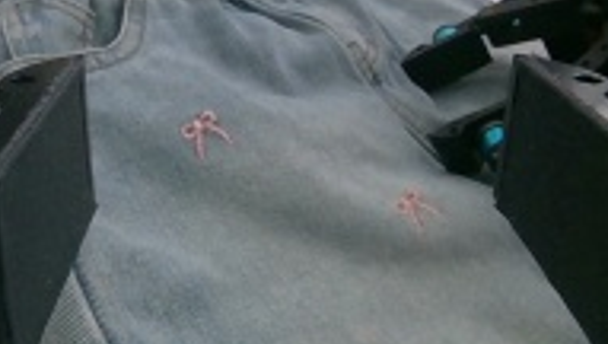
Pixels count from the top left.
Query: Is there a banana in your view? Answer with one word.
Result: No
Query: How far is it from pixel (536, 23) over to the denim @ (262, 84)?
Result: 13.1 centimeters
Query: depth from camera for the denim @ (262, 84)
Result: 29.7 centimeters
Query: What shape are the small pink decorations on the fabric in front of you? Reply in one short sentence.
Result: They are shaped like little bows.
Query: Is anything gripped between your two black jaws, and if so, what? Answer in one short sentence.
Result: The jaws are open and don't appear to be gripping anything, with blue denim fabric lying in view between them.
